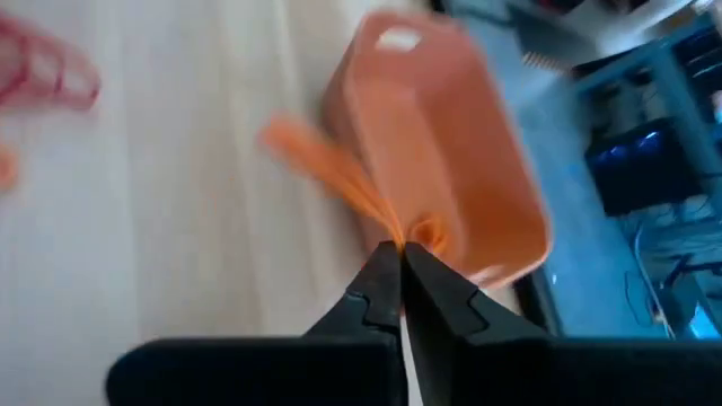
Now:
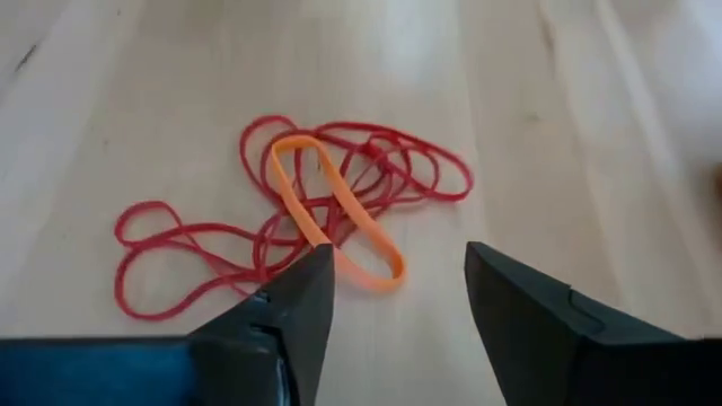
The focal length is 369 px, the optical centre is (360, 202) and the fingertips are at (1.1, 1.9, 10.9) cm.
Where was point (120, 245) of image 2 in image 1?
out of view
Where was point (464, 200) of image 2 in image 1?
[94, 105]
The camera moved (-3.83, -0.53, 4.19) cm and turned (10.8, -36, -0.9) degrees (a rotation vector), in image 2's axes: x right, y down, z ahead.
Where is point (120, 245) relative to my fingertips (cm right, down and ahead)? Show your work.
Same point in image 1: out of view, so can't triangulate
Depth by eye: about 15.1 cm
Right of the camera = (x - centre x) * depth / focal length = (120 - 360) * 15.1 / 369 = -9.8 cm
Down from the camera = (y - centre y) * depth / focal length = (245 - 202) * 15.1 / 369 = 1.8 cm
From the fingertips = (right, down, depth) - fingertips = (-9.8, 1.8, 15.1) - (1.1, 1.9, 10.9) = (-10.9, -0.1, 4.2) cm
Between the fingers? no
